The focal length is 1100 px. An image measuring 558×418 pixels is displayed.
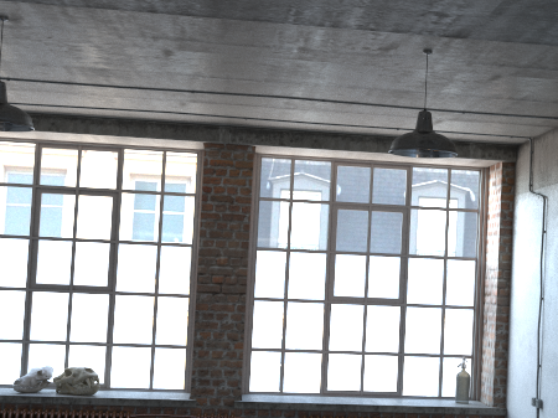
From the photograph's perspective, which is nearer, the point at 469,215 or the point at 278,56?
the point at 278,56

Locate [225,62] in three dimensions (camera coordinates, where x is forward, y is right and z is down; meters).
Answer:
(8.88, -0.42, -1.16)

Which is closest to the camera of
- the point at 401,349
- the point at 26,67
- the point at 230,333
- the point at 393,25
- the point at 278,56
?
the point at 393,25

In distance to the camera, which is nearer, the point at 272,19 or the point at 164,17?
the point at 272,19

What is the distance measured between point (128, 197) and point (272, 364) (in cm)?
260

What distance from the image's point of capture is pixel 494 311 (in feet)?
41.8

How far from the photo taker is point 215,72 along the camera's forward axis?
9.34 m

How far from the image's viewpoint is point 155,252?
13.3m

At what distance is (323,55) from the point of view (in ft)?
27.3

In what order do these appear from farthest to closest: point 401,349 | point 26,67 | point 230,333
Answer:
point 401,349 > point 230,333 > point 26,67

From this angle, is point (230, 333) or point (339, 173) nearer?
point (230, 333)

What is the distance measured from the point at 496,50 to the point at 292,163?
19.2 ft

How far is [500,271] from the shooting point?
1265cm

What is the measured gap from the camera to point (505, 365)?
12578 mm

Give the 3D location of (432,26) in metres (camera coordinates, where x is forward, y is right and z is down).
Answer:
(5.21, 0.73, -0.87)

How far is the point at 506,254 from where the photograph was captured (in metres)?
12.7

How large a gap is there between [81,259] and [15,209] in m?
0.95

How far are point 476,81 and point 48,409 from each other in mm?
6160

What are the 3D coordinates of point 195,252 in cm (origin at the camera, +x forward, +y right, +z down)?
(1324, -97, 51)

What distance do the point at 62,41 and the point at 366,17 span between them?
12.9 ft

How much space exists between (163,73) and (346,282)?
466 centimetres

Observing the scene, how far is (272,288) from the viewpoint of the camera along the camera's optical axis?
13.3 meters

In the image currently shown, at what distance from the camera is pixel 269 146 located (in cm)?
1263
